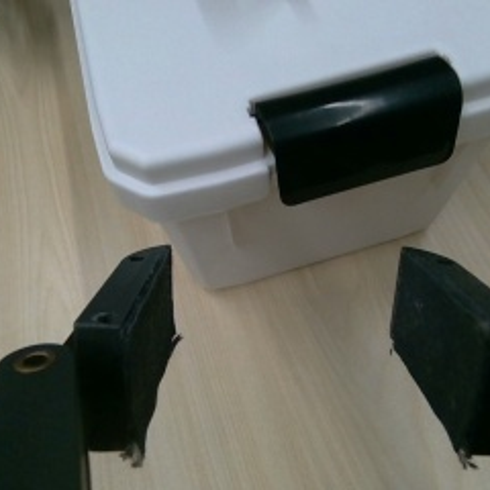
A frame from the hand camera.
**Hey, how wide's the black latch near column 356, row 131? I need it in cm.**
Approx. 3.5cm.

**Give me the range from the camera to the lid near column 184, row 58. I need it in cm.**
Approx. 15.9cm.

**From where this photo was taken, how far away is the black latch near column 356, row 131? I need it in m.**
Approx. 0.145m.

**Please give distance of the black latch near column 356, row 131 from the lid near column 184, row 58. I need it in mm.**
Approx. 67mm.

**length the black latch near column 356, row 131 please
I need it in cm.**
Approx. 6.5cm.

